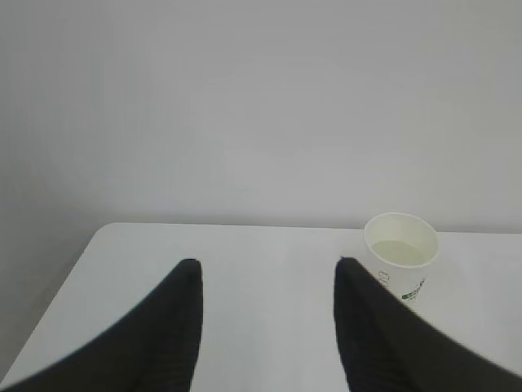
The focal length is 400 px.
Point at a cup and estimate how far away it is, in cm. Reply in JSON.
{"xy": [401, 241], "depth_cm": 48.4}
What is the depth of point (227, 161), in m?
0.588
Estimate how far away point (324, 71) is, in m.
0.498
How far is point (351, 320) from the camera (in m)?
0.099
